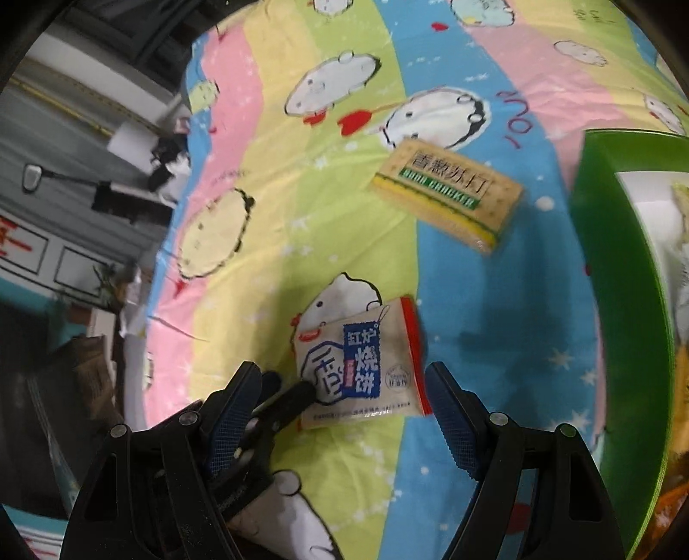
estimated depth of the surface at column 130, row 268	1.761 m
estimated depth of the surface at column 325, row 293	0.202 m
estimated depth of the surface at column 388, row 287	0.179 m
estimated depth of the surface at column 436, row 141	0.191 m
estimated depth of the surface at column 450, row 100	0.194 m
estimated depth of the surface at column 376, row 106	0.241 m
